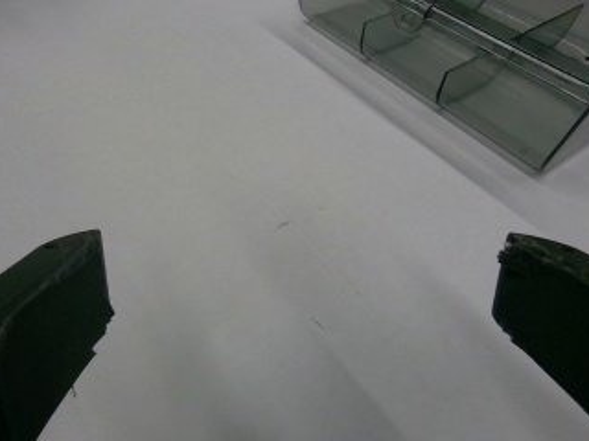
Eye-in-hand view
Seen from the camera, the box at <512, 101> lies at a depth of 182 millimetres.
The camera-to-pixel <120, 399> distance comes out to 124 millimetres.
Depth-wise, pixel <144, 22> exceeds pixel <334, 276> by 108 millimetres.
